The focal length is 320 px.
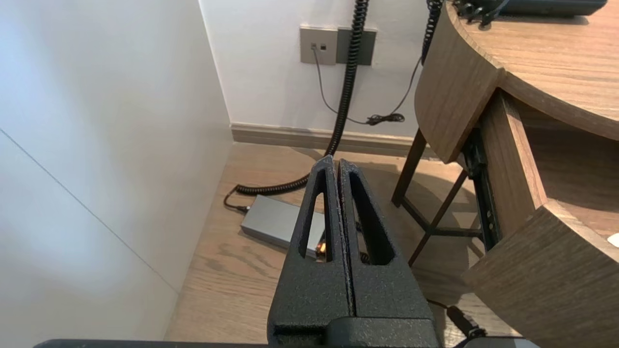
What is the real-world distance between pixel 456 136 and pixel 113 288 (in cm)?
55.6

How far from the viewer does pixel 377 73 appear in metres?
0.774

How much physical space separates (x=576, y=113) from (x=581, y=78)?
0.051m

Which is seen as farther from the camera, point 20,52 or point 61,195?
point 61,195

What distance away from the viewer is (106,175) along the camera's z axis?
45.9 centimetres

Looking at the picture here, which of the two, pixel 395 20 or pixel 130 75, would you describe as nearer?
pixel 130 75

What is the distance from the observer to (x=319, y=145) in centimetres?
98.6

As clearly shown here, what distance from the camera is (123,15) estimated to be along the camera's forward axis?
18.04 inches

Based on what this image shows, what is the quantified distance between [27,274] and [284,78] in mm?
645

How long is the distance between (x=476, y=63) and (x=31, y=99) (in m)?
0.477

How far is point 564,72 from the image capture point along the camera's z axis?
313 mm

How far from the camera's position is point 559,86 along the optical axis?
0.299 m

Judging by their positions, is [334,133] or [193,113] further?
[334,133]

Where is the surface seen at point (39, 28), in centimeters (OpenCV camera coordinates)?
(-29.1, -16.2, 33.5)

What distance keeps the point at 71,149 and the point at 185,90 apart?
317 millimetres

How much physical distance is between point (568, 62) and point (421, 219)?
0.523 metres

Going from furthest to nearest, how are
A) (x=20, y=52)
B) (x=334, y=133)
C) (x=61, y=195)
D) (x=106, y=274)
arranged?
(x=334, y=133), (x=106, y=274), (x=61, y=195), (x=20, y=52)

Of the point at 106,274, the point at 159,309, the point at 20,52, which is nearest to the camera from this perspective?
the point at 20,52

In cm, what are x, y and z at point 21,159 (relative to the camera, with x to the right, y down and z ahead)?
(-30.7, -2.1, 33.0)

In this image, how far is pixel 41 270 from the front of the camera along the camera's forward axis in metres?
0.366

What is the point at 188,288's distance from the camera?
736mm

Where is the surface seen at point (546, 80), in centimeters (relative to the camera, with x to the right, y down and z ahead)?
(23.2, -9.7, 30.5)

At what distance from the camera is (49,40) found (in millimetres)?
347
